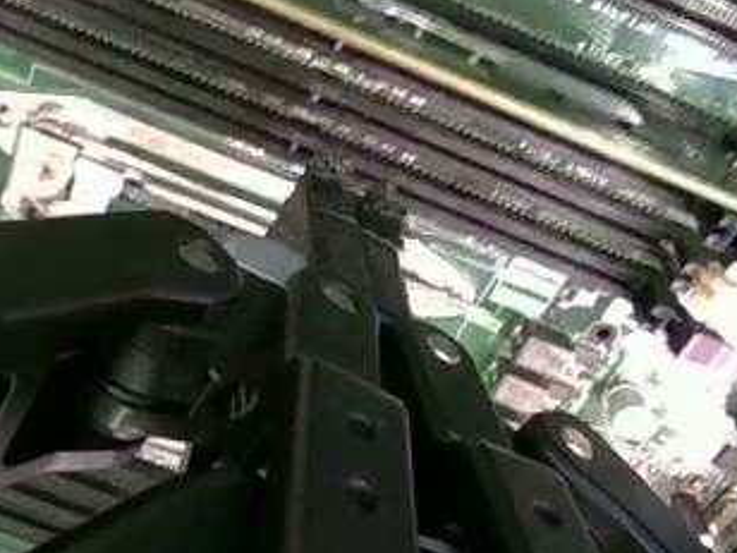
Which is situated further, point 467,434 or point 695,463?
point 695,463

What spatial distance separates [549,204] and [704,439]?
0.069 m

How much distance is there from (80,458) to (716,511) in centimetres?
16.1

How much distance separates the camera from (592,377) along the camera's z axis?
20.2 centimetres

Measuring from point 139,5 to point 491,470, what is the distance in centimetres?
10.5

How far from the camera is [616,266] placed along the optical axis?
0.183m

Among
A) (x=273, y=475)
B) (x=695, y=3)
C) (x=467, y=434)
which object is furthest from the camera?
(x=695, y=3)

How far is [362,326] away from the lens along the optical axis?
0.114 metres

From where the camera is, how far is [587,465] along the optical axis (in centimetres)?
11.7

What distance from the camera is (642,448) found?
21.1cm

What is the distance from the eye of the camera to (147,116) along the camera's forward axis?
0.173 metres

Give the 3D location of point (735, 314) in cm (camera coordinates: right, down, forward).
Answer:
(6.3, 0.7, 17.2)

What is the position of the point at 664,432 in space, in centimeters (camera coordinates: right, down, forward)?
(6.2, 3.3, 20.9)

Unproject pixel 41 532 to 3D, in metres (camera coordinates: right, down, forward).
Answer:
(-0.082, 0.065, 0.230)

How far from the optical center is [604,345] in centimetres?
19.8

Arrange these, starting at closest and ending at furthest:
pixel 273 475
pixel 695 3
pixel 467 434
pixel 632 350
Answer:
1. pixel 273 475
2. pixel 467 434
3. pixel 695 3
4. pixel 632 350

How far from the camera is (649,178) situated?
175 mm

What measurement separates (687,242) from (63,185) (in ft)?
0.377

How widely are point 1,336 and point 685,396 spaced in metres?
0.156

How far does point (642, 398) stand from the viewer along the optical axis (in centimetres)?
19.9

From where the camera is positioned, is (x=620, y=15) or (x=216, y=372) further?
(x=620, y=15)

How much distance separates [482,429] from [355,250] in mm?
36
